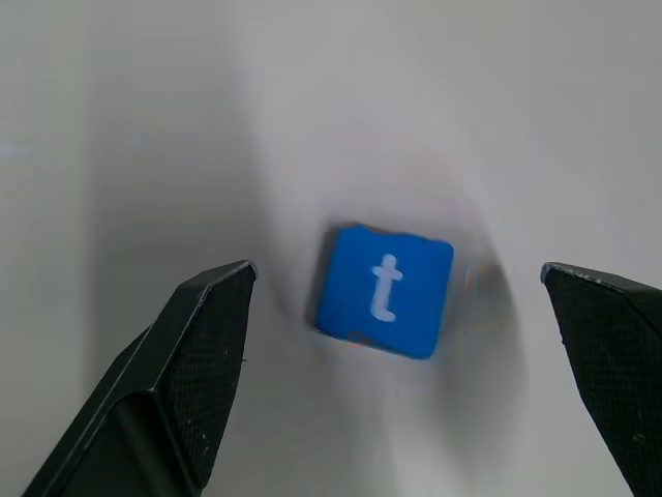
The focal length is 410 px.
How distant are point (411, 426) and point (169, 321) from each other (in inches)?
2.73

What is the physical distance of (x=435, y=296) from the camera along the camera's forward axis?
104mm

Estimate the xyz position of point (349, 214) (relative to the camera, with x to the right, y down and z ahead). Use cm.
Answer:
(0.7, -1.0, 12.0)

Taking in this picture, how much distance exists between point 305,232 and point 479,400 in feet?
0.21

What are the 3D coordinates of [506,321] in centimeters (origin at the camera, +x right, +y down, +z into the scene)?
(5.0, 2.1, 11.3)

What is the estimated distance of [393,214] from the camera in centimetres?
12.1

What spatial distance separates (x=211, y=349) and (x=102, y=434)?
0.075 ft

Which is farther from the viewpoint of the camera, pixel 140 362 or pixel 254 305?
pixel 254 305

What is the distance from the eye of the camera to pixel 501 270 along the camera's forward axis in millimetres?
117

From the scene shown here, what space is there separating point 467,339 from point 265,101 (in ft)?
0.31

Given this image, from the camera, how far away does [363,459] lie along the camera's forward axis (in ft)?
0.33

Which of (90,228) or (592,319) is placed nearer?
(592,319)

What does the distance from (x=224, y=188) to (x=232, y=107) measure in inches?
1.15

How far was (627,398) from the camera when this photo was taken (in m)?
0.07

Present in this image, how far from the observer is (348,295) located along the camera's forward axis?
10.5 cm

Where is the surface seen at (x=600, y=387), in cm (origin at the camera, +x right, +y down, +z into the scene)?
(5.4, 2.7, 7.8)

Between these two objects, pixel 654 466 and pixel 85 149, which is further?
pixel 85 149

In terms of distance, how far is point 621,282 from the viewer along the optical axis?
0.08 m

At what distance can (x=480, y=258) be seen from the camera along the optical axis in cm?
11.8

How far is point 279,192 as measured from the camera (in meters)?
0.12
